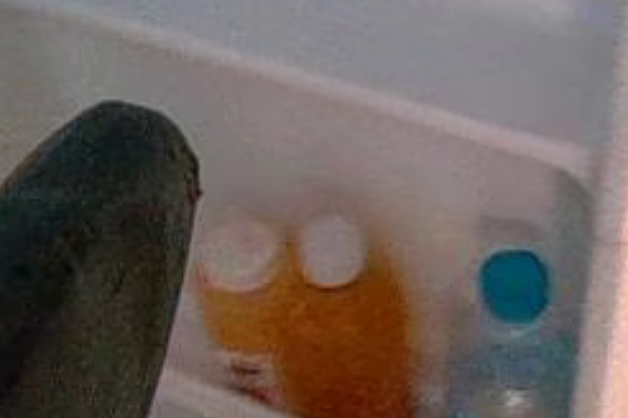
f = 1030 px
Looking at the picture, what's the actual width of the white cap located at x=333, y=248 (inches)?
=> Probably around 1.3 inches.
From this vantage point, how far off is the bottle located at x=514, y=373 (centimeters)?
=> Its depth is about 44.6 centimeters.
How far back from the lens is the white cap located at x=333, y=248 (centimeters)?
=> Estimated at 47.9 centimeters.
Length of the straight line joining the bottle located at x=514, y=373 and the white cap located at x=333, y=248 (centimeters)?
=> roughly 10.2 centimeters
